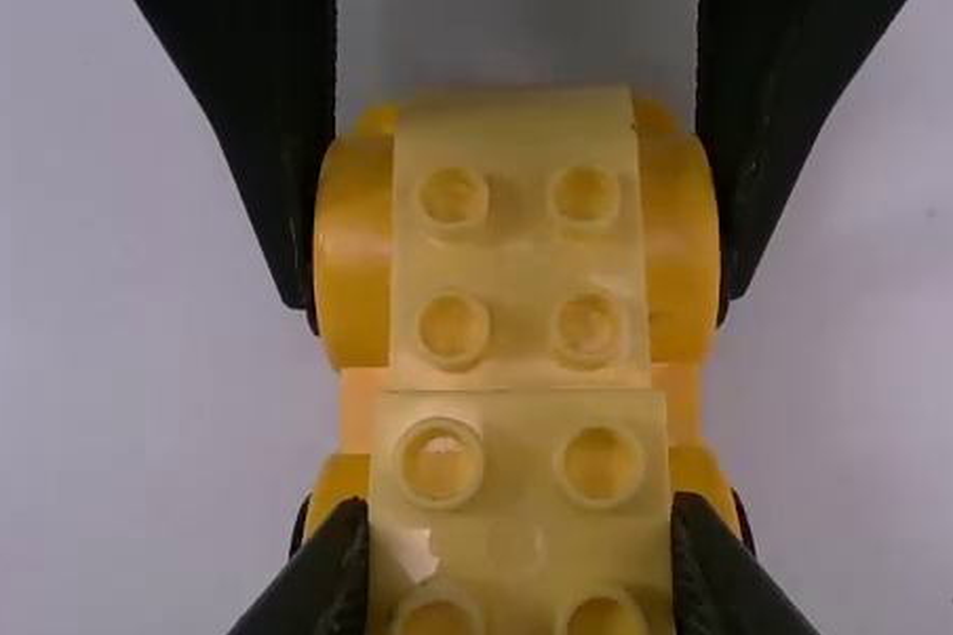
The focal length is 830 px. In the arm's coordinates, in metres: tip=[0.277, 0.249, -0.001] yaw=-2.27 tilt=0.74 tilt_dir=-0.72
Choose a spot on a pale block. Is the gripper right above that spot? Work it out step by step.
Pale block: at (517, 498)
Going straight down, the gripper lands at: (525, 547)
Error right in the picture ≈ 0.000 m
Error up in the picture ≈ 0.005 m
Picture right, in the arm's axes = (cos(yaw), sin(yaw)) = (cos(-2.27), sin(-2.27)) = (-0.644, -0.765)
Picture up, in the arm's axes = (-sin(yaw), cos(yaw)) = (0.765, -0.644)
Move = error right * picture right + error up * picture up = 0.000 * (-0.644, -0.765) + 0.005 * (0.765, -0.644) = (0.004, -0.003) m
New position = tip + move = (0.277, 0.249) + (0.004, -0.003) = (0.281, 0.246) m
Length of the move = sqrt(0.004^2 + (-0.003)^2) = 0.005 m
Lined up (within 0.02 m)? 0.005 < 0.02, so yes
